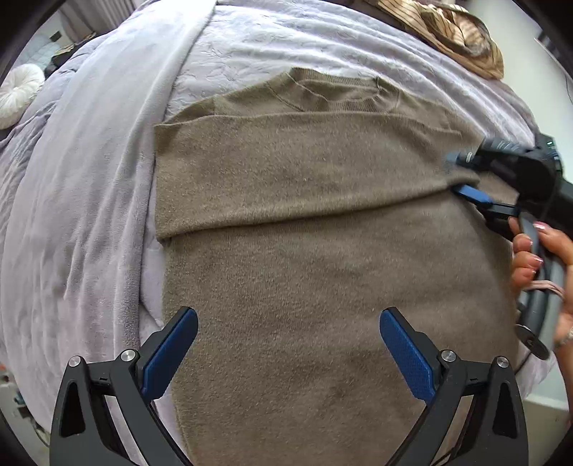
real distance the surface at (165, 128) to the taupe knit sweater at pixel (304, 287): 0.244 metres
the taupe knit sweater at pixel (304, 287) distance to camera: 0.177 metres
the surface at (165, 128) camera distance: 0.216 metres
Distance (the surface at (398, 352), the surface at (126, 297)): 0.225 metres
distance camera to the surface at (410, 205): 0.199 metres
the surface at (380, 70) distance to camera: 0.240 metres
the surface at (239, 205) depth (from camera): 0.194 metres
dist the surface at (410, 205) to the surface at (317, 250): 0.111 metres
